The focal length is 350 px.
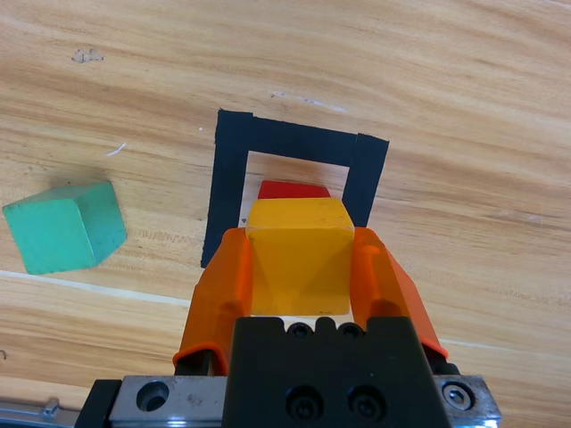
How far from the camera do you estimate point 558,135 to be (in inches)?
8.17

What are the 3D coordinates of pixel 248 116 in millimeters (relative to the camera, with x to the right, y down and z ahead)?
(-22, -61, 204)

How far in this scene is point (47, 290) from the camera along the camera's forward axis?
0.241 meters

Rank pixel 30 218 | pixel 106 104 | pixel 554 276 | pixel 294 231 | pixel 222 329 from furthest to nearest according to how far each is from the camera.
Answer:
pixel 554 276
pixel 106 104
pixel 30 218
pixel 294 231
pixel 222 329

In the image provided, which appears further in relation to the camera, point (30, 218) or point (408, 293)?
point (30, 218)

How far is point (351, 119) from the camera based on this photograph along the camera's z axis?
20.5 centimetres

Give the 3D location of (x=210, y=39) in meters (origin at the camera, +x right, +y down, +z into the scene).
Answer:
(-0.041, -0.100, 0.191)

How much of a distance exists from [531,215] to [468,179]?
5.0 cm

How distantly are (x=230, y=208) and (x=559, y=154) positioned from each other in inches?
8.08

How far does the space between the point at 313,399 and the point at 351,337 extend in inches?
0.71

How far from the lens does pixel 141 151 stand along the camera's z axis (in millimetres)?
211

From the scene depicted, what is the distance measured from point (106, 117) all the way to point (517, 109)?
0.793ft

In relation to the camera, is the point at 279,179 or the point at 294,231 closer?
the point at 294,231

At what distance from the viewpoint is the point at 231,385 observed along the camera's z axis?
6.8cm

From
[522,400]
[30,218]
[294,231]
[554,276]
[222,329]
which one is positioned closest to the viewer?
[222,329]

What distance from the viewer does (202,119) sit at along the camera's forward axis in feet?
0.672

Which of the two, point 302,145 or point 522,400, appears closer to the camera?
point 302,145

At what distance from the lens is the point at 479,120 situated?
20.5cm

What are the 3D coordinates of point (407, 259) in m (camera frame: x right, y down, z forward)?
(0.082, 0.026, 0.234)

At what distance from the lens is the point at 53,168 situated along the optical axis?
0.214 meters

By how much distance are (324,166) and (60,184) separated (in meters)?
0.165

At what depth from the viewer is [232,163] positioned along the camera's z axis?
21.3cm

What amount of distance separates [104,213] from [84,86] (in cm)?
7.4
